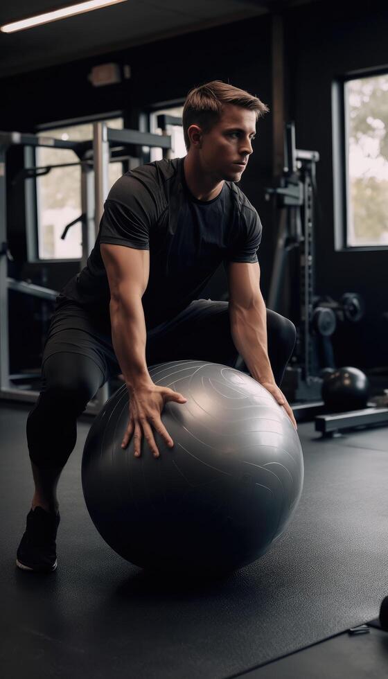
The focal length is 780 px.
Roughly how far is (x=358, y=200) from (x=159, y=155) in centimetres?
173

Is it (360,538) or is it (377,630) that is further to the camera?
(360,538)

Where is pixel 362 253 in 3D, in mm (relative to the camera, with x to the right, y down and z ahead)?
(1170, -596, 5453)

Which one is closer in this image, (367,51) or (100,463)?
(100,463)

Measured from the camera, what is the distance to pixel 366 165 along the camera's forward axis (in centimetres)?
552

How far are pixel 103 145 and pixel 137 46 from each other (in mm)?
2797

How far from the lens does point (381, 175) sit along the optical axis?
5.45 metres

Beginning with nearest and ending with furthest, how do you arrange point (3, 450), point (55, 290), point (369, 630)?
1. point (369, 630)
2. point (3, 450)
3. point (55, 290)

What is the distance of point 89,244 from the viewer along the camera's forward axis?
4625mm

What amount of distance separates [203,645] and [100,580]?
446 mm

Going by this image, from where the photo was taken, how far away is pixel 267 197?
15.7ft

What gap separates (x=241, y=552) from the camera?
5.67 feet

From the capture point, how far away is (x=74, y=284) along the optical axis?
7.03 feet

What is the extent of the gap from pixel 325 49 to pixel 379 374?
234 centimetres

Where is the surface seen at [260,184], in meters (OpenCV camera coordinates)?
(0.50, -1.18, 5.96)

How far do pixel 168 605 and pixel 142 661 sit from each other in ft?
0.90

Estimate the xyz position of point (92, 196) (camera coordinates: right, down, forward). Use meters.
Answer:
(-0.61, -0.86, 4.71)

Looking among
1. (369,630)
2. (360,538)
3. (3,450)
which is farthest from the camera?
(3,450)

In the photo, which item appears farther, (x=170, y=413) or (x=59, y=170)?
(x=59, y=170)

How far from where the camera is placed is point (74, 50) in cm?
715

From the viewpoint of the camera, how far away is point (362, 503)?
8.47 ft

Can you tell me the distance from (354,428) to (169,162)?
7.89 ft

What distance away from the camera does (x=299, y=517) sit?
2.43 meters
